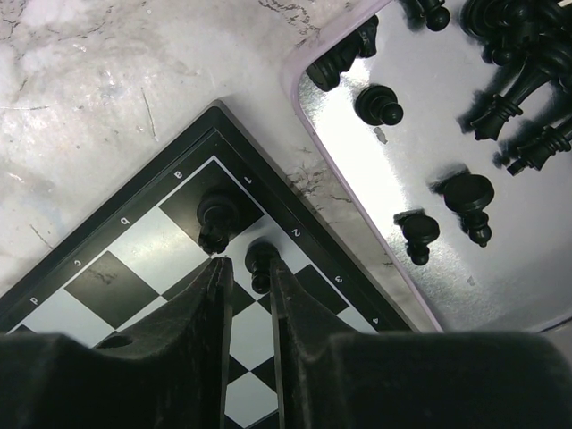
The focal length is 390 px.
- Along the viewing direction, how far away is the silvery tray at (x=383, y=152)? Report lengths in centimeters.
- 17.2 centimeters.
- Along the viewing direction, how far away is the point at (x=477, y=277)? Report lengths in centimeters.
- 20.2 centimeters.
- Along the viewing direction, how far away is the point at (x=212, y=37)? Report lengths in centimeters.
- 14.9 centimeters.
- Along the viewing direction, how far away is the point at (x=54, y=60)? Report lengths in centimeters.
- 14.8 centimeters.
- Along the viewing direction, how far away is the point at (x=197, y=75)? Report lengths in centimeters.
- 15.4 centimeters.
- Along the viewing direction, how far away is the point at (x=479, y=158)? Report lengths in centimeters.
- 17.7 centimeters.
